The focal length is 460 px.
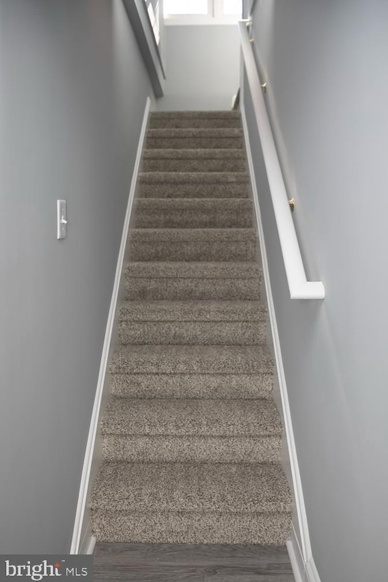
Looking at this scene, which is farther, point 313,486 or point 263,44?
point 263,44

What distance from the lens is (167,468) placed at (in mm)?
2033

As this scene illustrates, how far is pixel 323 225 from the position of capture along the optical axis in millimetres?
1465

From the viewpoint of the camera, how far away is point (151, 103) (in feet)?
14.5

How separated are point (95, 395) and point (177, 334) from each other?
0.61 m

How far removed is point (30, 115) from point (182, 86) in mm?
4447

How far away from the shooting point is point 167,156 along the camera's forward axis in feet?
12.2

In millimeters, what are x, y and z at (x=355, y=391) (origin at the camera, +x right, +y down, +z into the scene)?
(416, 260, 1190)

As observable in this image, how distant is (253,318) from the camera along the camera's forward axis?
8.25 feet

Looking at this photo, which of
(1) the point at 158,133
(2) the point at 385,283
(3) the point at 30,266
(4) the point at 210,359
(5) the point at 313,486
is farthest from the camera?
(1) the point at 158,133

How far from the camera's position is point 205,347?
243cm

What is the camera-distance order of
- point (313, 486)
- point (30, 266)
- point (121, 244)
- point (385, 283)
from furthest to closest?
point (121, 244) > point (313, 486) > point (30, 266) > point (385, 283)

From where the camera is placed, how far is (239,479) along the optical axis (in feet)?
6.43

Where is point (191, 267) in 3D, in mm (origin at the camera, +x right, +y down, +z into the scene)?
(-16, -137, 2746)

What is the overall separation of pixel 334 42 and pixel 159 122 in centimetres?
309

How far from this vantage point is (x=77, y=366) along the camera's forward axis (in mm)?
1793

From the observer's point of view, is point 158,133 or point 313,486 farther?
point 158,133

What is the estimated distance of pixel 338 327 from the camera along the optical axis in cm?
132

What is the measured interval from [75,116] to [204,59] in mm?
4135

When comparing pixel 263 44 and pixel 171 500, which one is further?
pixel 263 44

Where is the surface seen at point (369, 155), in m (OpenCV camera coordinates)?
(0.42, -0.32, 1.09)

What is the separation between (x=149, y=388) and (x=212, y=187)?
5.74ft

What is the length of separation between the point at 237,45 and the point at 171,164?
2.51m
